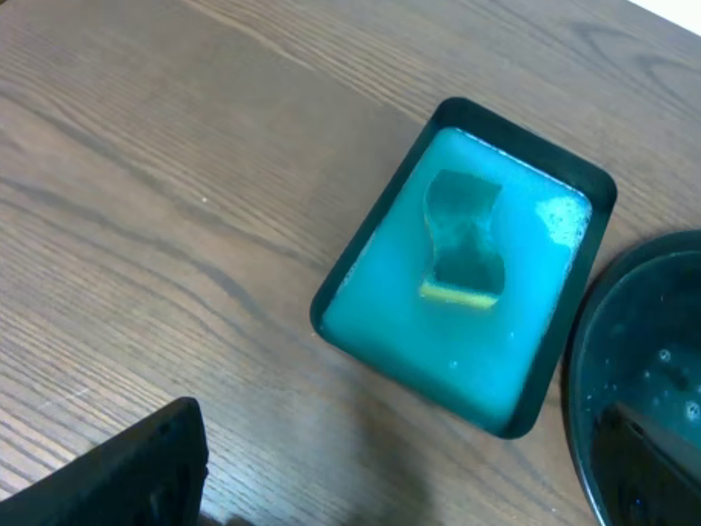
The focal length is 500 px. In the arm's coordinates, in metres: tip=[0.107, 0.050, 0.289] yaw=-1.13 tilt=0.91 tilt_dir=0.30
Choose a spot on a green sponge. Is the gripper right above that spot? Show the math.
Green sponge: at (466, 277)
Where the gripper would land: (328, 469)
Error right in the picture ≈ 0.102 m
Error up in the picture ≈ 0.148 m
Picture right, in the arm's axes = (cos(yaw), sin(yaw)) = (cos(-1.13), sin(-1.13)) = (0.427, -0.904)
Picture up, in the arm's axes = (-sin(yaw), cos(yaw)) = (0.904, 0.427)
Move = error right × picture right + error up × picture up = 0.102 × (0.427, -0.904) + 0.148 × (0.904, 0.427) = (0.177, -0.029) m
Target = tip + move = (0.107, 0.050) + (0.177, -0.029) = (0.284, 0.021) m
Distance to move = √(0.177² + (-0.029)²) = 0.179 m
Lined up (within 0.02 m)? 0.179 ≥ 0.02, so no
